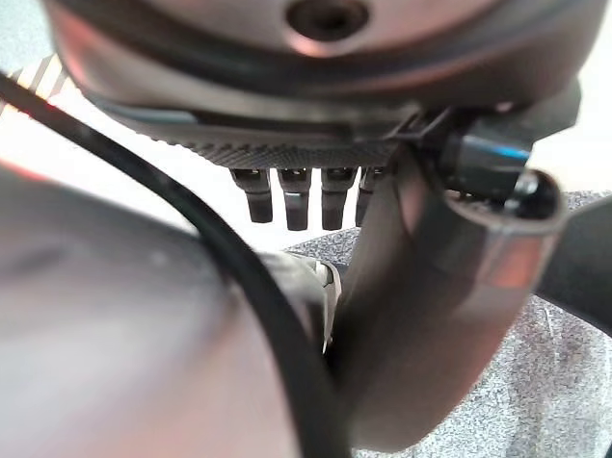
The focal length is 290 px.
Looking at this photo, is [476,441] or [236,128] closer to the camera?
[236,128]

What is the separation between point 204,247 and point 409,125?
0.178ft

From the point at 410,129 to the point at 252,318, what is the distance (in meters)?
0.056

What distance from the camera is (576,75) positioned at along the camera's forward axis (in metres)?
0.053

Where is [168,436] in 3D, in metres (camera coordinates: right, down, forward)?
(-0.027, 0.041, 0.058)

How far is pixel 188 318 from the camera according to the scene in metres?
0.063

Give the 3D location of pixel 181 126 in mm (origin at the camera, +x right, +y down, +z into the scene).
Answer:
(-27, -22, 66)

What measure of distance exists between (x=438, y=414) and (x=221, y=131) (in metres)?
0.092

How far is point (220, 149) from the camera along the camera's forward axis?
7.8cm

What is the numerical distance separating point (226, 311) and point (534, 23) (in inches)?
3.02

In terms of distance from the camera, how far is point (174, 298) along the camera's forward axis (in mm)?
64

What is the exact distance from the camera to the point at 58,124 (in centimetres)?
7.9

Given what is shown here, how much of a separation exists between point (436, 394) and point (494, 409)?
1.869 feet

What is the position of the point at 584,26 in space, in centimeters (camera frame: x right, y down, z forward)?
(4.4, -3.2, 4.4)

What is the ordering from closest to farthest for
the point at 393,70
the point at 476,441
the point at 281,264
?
the point at 393,70 < the point at 281,264 < the point at 476,441

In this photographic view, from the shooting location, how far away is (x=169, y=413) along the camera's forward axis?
58mm

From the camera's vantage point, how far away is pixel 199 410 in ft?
0.199

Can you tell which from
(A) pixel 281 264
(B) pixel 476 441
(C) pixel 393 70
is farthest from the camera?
(B) pixel 476 441

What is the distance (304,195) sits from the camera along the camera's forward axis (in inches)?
6.25

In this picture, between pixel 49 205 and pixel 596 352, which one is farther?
pixel 596 352

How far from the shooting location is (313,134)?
6.4cm

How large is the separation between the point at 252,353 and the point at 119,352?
0.086 ft

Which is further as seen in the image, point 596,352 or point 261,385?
point 596,352
